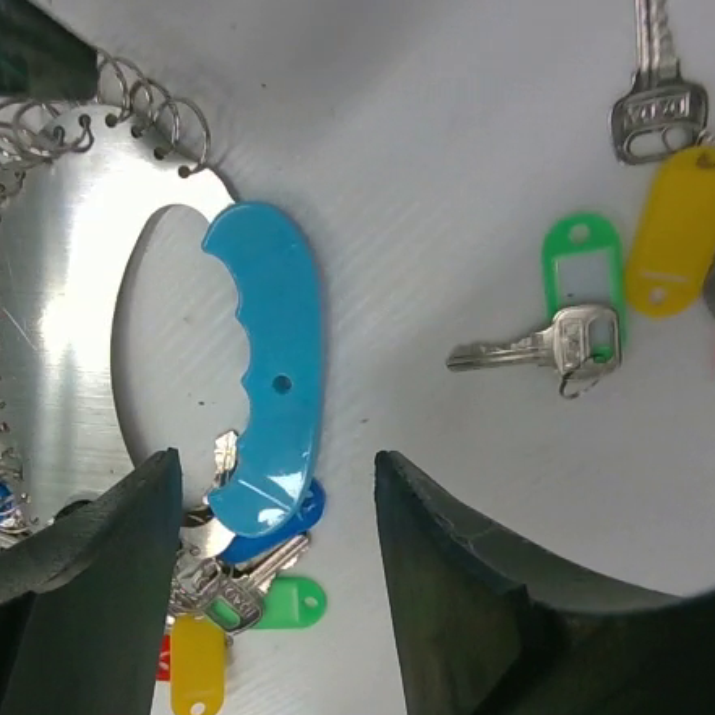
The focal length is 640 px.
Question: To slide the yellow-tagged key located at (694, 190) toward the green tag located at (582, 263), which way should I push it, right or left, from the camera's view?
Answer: left

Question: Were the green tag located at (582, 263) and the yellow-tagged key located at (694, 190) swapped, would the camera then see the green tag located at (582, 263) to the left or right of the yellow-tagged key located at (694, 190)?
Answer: right

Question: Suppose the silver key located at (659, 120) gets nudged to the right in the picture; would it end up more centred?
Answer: no

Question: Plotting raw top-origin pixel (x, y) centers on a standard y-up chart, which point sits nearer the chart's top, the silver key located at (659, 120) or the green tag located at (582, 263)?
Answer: the green tag

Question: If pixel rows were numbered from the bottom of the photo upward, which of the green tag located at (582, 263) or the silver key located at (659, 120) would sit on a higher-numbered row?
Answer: the silver key

